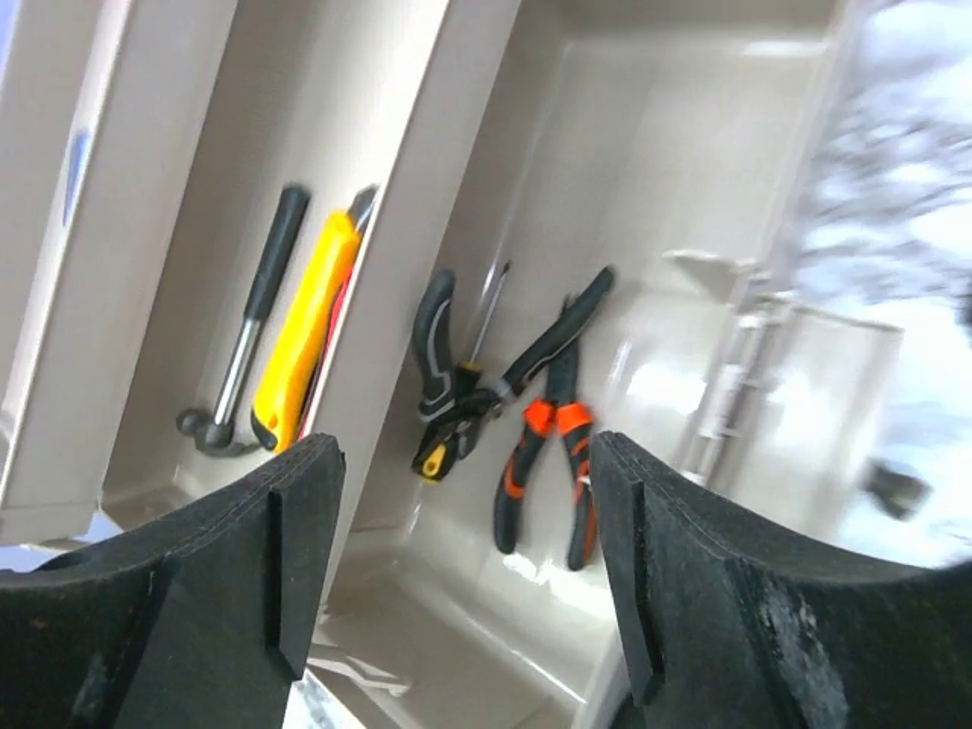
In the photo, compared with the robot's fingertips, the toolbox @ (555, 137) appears higher.
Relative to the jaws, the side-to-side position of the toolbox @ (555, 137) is 5cm to the right.
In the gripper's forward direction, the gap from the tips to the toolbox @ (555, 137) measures 29cm.
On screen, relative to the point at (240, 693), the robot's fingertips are higher.
